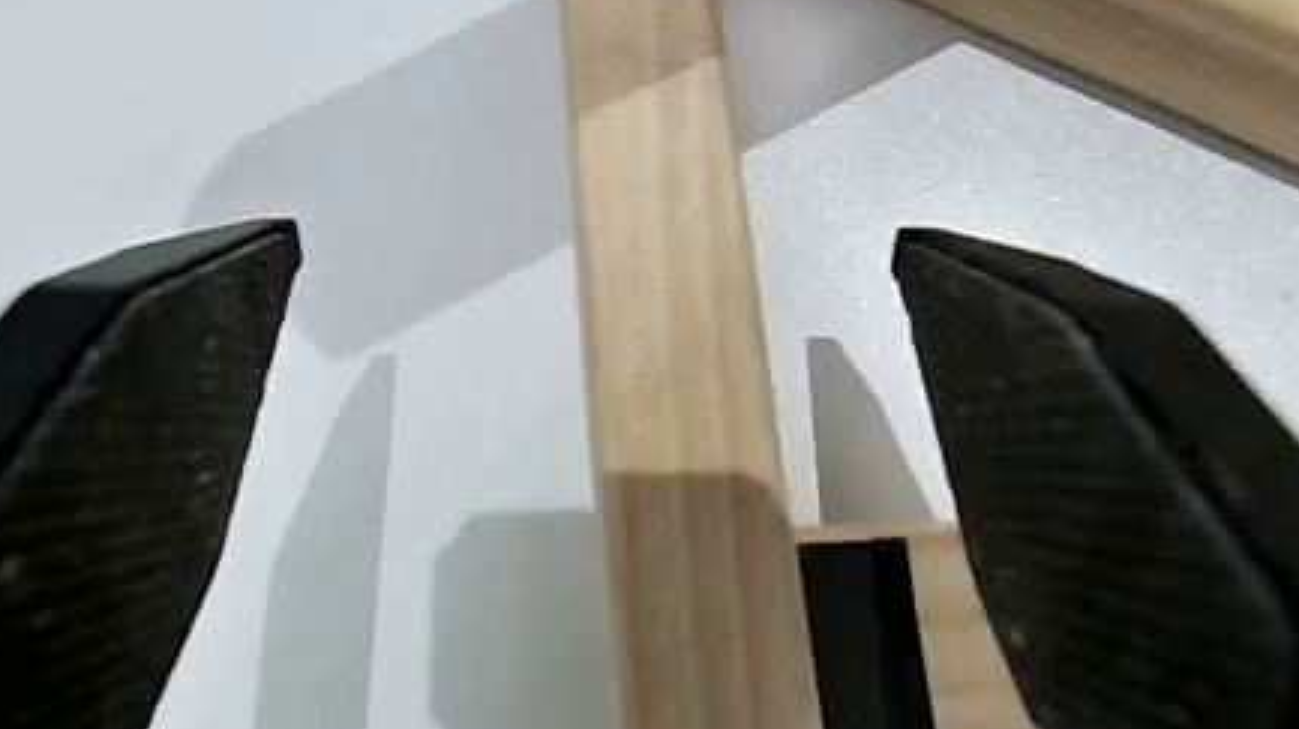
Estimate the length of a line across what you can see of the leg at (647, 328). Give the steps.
Real size: about 2.0 cm
Endpoints: (583, 334), (759, 318)
Size in pixels = sqrt((759 - 583)^2 + (334 - 318)^2) = 177 px
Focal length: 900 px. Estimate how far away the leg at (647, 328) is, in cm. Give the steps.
Distance from the camera = focal length * real size / size in pixels = 900 * 2.0 / 177 = 10.2 cm
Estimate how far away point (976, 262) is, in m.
0.084
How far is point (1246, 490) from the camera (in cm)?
5.5
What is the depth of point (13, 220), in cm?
17.2
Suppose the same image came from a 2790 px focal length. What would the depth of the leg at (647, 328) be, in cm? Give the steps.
Distance from the camera = focal length * real size / size in pixels = 2790 * 2.0 / 177 = 31.5 cm
